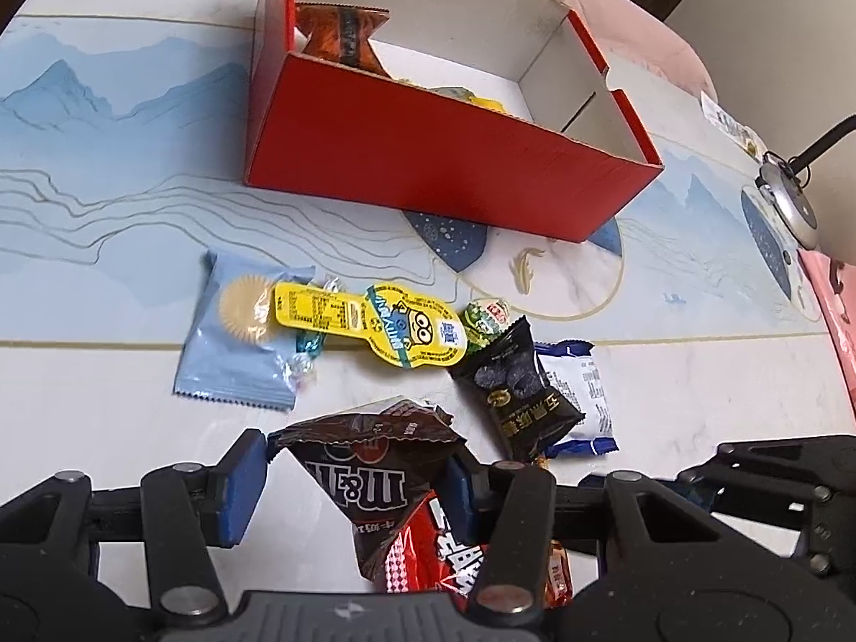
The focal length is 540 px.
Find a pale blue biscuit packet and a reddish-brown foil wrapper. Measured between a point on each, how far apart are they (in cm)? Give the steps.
Pale blue biscuit packet: pixel (236, 354), depth ≈ 27.2 cm
Reddish-brown foil wrapper: pixel (424, 558), depth ≈ 23.2 cm
Difference across the image ≈ 13.2 cm
Depth difference = 27.2 − 23.2 = 4.0 cm
Straight-line distance = √(difference across the image² + depth difference²) = √(13.2² + 4.0²) = 13.8 cm
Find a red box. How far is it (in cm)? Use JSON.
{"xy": [331, 130], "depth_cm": 29.3}
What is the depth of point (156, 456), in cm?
24.4
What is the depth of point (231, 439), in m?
0.261
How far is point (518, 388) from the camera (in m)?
0.299
